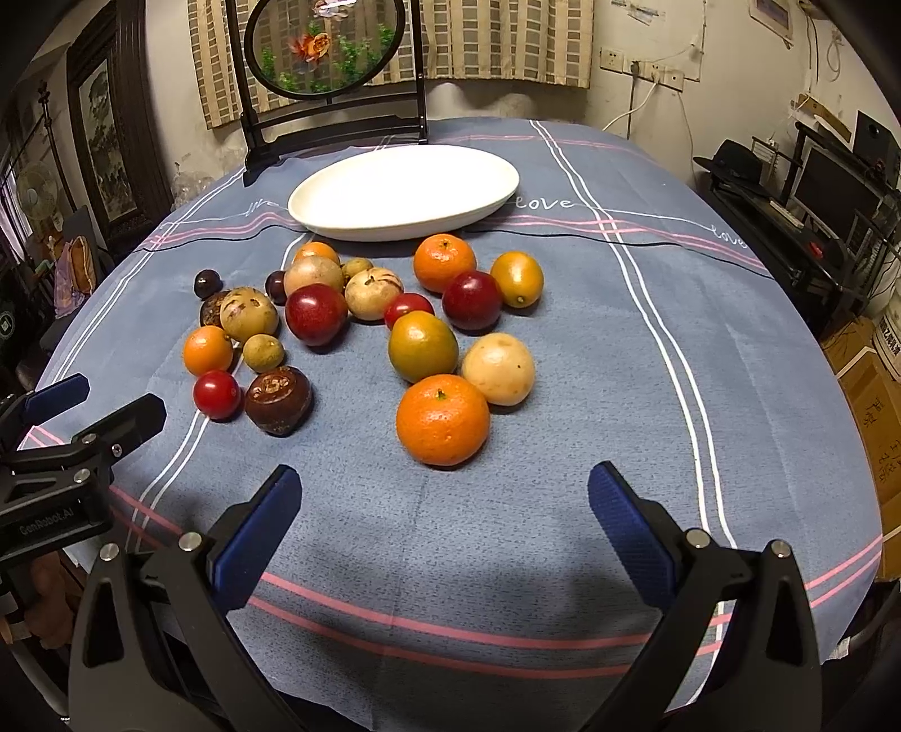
Question: If I'm looking through this camera, how far away is the dark small fruit at (280,394)?
A: 3.5 inches B: 6.8 inches C: 26.2 inches D: 13.4 inches
Answer: B

Question: Tell me the width of the orange fruit at (442,423) in the real world.
A: 0.2 inches B: 0.4 inches C: 0.9 inches D: 1.7 inches
Answer: D

Question: farther from camera: the white plate or the orange fruit at (442,423)?
A: the orange fruit B: the white plate
Answer: B

